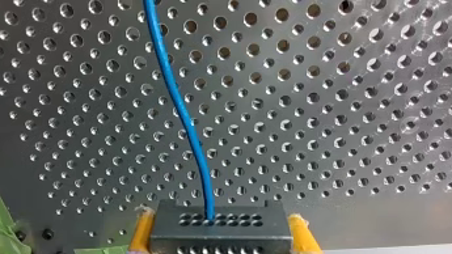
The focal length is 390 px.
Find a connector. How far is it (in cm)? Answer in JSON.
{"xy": [219, 238], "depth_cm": 11.4}
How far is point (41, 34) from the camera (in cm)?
27.2
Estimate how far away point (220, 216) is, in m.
0.123
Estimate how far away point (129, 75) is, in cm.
28.8
